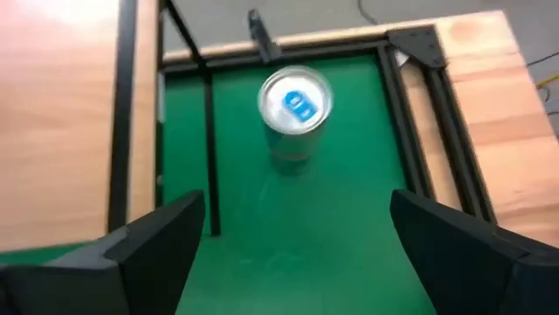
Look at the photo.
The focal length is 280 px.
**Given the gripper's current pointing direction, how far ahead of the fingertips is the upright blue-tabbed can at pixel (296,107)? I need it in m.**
I'd say 0.110 meters.

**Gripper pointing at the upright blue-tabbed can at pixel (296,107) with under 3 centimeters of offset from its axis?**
yes

